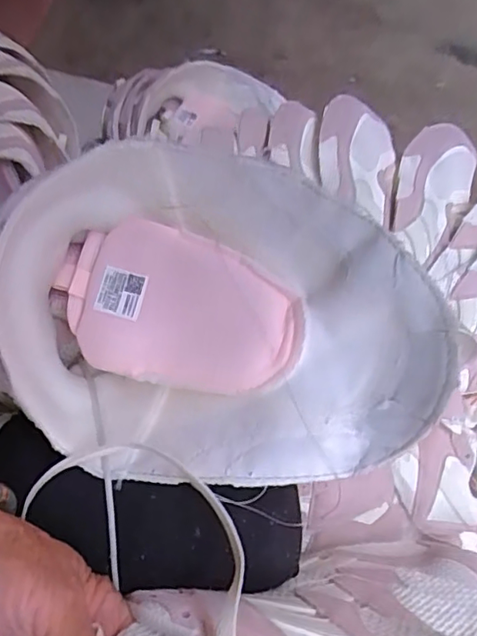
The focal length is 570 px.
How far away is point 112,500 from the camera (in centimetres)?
28.1

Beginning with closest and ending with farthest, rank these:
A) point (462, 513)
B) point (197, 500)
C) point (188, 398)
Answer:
point (197, 500)
point (188, 398)
point (462, 513)

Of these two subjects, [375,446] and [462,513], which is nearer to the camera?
[375,446]

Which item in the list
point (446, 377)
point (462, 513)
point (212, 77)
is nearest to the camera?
point (446, 377)

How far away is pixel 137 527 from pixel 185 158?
0.18 metres

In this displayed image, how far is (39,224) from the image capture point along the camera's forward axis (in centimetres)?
29.3

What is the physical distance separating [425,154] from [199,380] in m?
0.43

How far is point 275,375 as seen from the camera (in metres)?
0.29

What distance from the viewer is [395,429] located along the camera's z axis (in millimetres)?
267

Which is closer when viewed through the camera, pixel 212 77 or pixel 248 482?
pixel 248 482

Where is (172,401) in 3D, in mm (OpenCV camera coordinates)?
(-36, 46, 311)

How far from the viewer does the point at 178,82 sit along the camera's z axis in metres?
0.76

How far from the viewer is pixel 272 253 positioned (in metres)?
0.29

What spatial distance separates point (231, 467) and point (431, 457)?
1.107ft

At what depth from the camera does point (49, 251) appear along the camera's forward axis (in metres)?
0.31

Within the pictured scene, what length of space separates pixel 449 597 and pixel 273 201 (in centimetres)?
23.3

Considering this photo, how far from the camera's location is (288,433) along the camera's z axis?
0.914 ft

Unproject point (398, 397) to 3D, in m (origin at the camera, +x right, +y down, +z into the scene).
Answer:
(0.074, 0.038, 0.272)

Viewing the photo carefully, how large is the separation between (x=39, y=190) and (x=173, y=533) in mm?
181

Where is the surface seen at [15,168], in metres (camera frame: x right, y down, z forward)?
(-0.224, -0.149, 0.576)

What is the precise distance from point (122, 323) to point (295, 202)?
0.11m

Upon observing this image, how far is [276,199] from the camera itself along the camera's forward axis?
0.904 feet

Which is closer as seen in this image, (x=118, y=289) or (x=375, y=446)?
(x=375, y=446)
